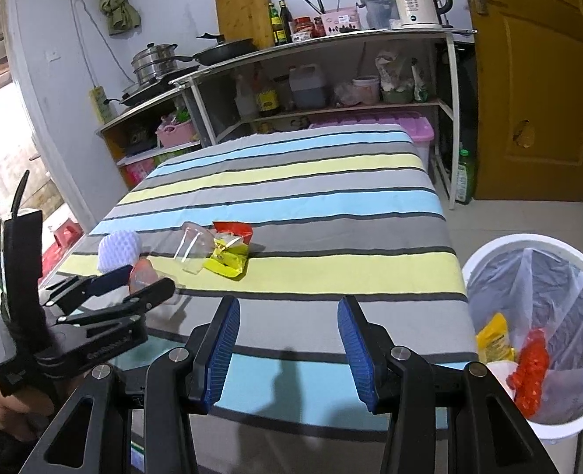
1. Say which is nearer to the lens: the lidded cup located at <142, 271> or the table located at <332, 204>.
the lidded cup
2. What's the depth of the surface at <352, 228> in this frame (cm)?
26.2 cm
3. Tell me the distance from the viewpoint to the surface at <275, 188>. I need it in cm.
36.4 cm
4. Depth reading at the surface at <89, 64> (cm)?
95.2 cm
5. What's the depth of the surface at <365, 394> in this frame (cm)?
6.8 cm
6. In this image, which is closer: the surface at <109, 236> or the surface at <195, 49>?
the surface at <109, 236>
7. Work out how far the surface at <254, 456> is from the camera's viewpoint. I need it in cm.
11.9 cm
